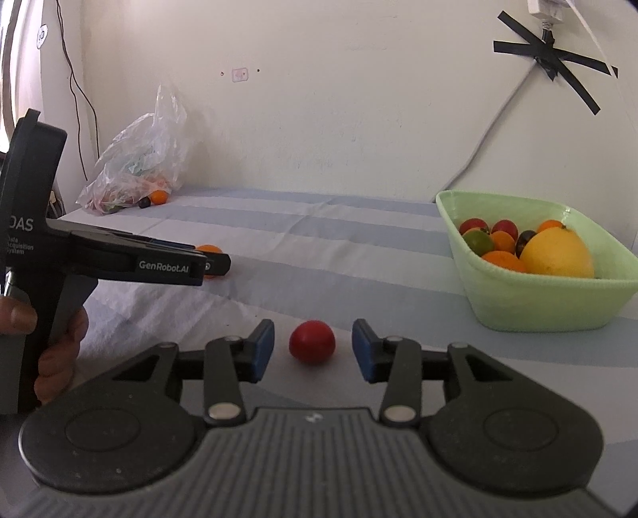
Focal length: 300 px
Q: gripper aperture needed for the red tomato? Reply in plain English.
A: It's about 26 mm across.
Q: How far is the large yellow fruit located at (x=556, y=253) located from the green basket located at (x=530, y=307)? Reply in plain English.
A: Straight line: 45 mm.
